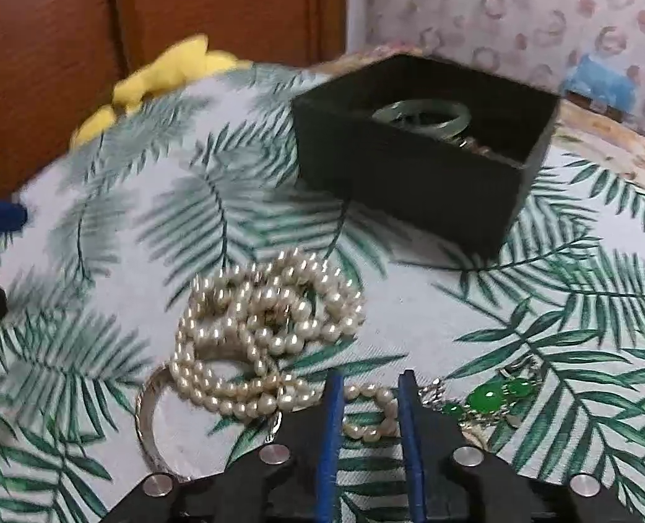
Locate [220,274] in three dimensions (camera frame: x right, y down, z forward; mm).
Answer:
(-48, 5, 176)

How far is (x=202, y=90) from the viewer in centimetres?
38.4

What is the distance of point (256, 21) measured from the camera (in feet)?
3.32

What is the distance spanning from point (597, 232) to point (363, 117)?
156 mm

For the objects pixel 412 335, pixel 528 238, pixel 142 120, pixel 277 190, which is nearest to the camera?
pixel 412 335

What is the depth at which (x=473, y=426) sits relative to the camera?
0.12m

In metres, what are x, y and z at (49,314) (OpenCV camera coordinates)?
(-0.159, 0.026, 0.178)

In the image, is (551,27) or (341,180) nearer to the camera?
(341,180)

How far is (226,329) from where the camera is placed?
152 mm

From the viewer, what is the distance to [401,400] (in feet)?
0.34

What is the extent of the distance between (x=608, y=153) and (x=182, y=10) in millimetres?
1238

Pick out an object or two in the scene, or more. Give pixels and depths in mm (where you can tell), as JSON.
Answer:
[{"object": "silver bangle", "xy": [147, 415]}, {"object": "jade bangle", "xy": [422, 115]}, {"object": "green-stone pendant", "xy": [490, 397], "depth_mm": 129}, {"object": "black box", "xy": [422, 180], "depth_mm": 175}, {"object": "pearl necklace", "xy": [261, 329]}]

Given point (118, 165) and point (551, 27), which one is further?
point (551, 27)

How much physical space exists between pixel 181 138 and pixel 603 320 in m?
0.33

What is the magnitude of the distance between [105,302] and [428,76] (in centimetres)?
26.2

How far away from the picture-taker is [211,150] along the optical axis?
278mm

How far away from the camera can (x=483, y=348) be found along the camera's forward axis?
0.14m

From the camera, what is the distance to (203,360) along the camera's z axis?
15.3 cm
